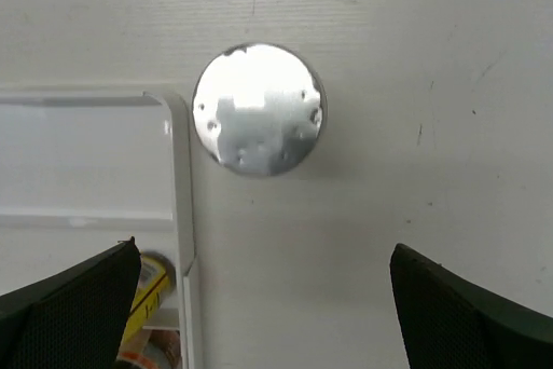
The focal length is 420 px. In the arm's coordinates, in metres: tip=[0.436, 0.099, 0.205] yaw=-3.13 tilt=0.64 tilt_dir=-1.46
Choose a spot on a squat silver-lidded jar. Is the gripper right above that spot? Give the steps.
Squat silver-lidded jar: at (258, 99)
Going straight down, the gripper lands at: (291, 164)
Gap right in the picture ~ -0.007 m
Gap up in the picture ~ 0.052 m
Picture right, in the arm's axes = (cos(yaw), sin(yaw)) = (cos(-3.13), sin(-3.13)) = (-1.000, -0.012)
Picture up, in the arm's axes = (-sin(yaw), cos(yaw)) = (0.012, -1.000)
Move = gap right * picture right + gap up * picture up = -0.007 * (-1.000, -0.012) + 0.052 * (0.012, -1.000) = (0.008, -0.052) m
New position = tip + move = (0.436, 0.099) + (0.008, -0.052) = (0.444, 0.047) m
Distance to move = sqrt(0.008**2 + (-0.052)**2) = 0.053 m
Lined up (within 0.02 m)? 0.053 >= 0.02, so no
